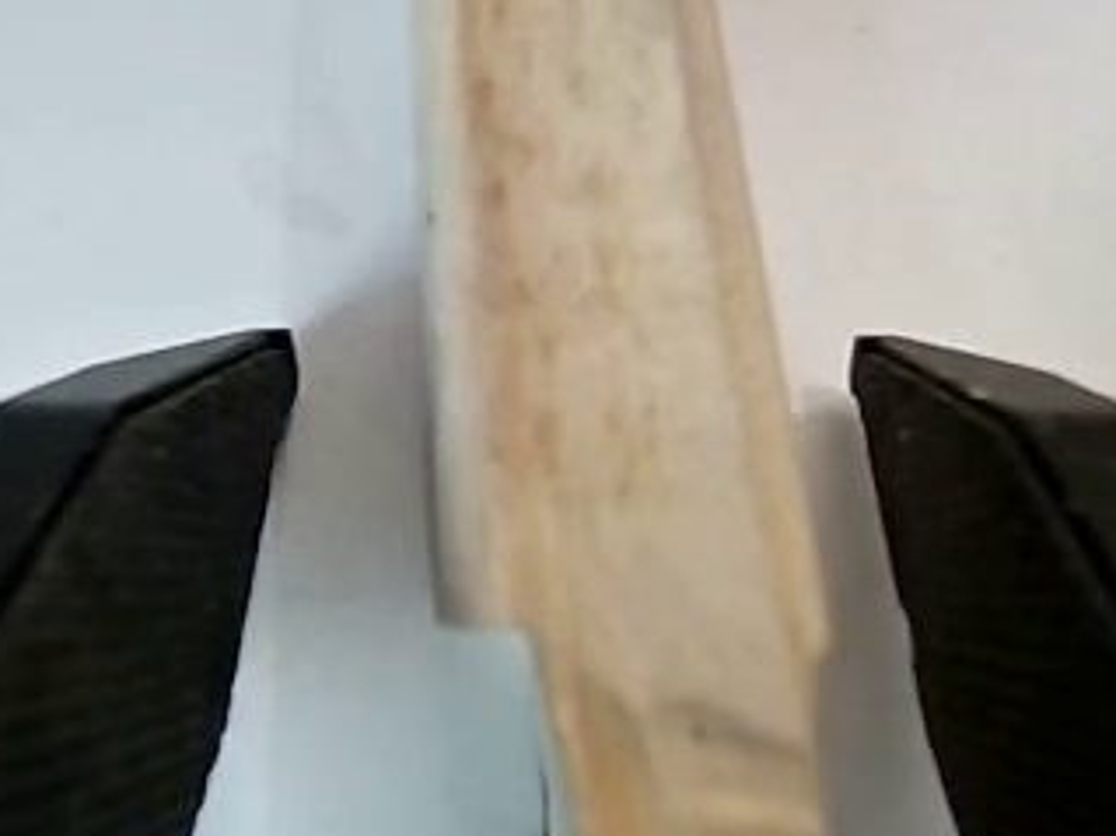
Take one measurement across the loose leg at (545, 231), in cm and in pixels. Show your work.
Real size: about 2.4 cm
Endpoints: (432, 250), (746, 198)
Apparent size = sqrt((746 - 432)^2 + (250 - 198)^2) = 318 px
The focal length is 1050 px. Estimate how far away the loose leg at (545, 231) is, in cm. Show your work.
Depth = focal length * real size / apparent size = 1050 * 2.4 / 318 = 7.9 cm
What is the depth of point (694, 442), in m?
0.071
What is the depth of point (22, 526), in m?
0.061
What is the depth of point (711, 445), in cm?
7.1
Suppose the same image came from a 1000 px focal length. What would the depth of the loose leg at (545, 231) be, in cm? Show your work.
Depth = focal length * real size / apparent size = 1000 * 2.4 / 318 = 7.5 cm
